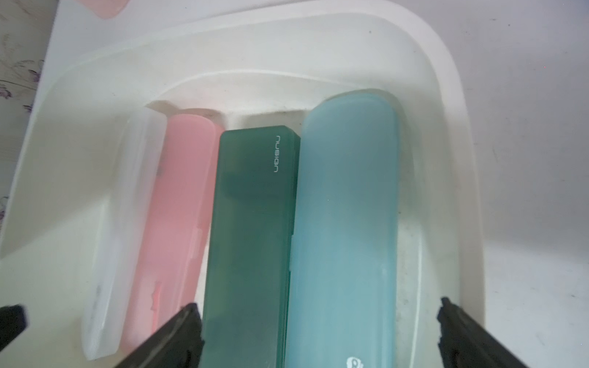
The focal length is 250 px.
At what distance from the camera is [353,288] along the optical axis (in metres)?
0.149

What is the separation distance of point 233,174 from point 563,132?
0.228 m

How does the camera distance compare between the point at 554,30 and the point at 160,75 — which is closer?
the point at 554,30

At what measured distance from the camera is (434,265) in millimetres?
147

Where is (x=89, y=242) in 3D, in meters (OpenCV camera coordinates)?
(-0.219, 0.058, 0.284)

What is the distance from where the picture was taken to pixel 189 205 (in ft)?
0.777

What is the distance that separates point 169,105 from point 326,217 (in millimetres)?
198

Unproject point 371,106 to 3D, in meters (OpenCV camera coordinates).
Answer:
(0.050, -0.047, 0.156)

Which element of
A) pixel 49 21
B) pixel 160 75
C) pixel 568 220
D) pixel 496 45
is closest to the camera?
pixel 568 220

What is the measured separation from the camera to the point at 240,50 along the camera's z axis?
18.0 centimetres

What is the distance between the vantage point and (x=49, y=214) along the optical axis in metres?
0.256

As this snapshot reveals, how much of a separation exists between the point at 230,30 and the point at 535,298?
0.807 feet

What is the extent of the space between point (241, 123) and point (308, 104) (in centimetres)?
6.8

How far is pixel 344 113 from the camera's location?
0.537ft

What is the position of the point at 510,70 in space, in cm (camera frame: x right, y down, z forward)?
(14.7, -7.2, 15.4)

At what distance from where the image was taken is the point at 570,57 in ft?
0.461

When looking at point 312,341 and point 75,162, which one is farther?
point 75,162

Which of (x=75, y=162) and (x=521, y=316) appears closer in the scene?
(x=521, y=316)

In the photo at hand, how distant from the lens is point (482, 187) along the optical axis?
15.4cm

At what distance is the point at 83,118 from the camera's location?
0.259 m

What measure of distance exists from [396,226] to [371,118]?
65 mm

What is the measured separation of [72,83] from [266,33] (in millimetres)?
199

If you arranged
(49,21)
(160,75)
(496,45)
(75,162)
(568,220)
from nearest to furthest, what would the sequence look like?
1. (568,220)
2. (496,45)
3. (160,75)
4. (75,162)
5. (49,21)
